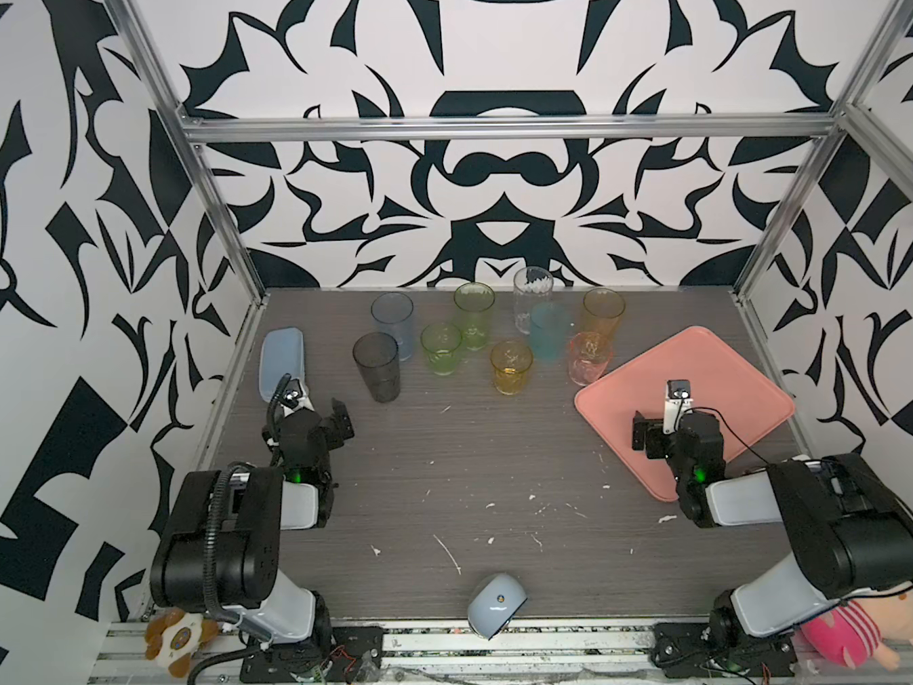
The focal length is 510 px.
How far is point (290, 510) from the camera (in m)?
0.618
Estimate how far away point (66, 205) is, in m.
0.703
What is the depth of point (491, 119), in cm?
96.6
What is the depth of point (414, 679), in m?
0.736
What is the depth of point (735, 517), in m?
0.654
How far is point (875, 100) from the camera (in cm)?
89.6
